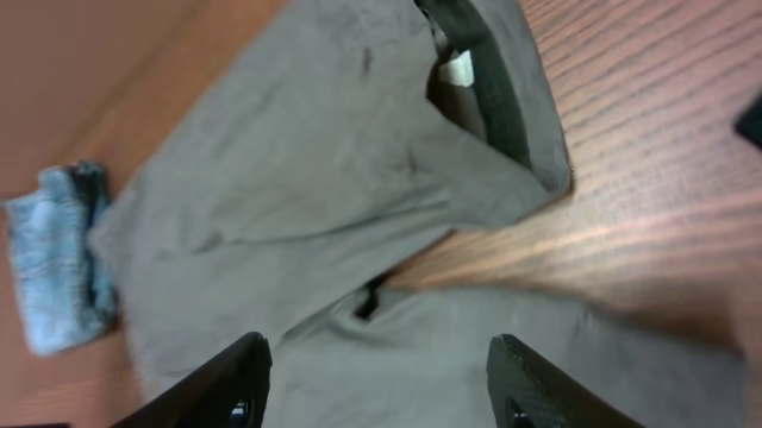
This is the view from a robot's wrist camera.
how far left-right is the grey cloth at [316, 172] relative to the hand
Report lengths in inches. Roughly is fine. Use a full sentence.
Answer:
Compared with the fingertips, the grey cloth at [316, 172] sits off to the side by 2 inches to the left.
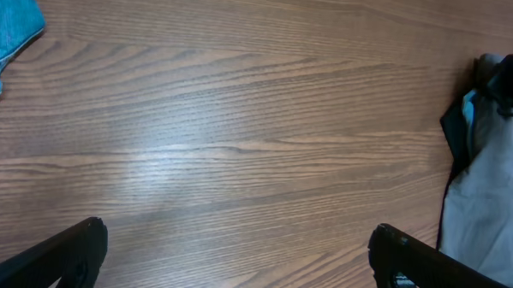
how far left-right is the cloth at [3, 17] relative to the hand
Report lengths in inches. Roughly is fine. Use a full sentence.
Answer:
Compared with the fingertips, the cloth at [3, 17] sits off to the side by 9 inches to the left.
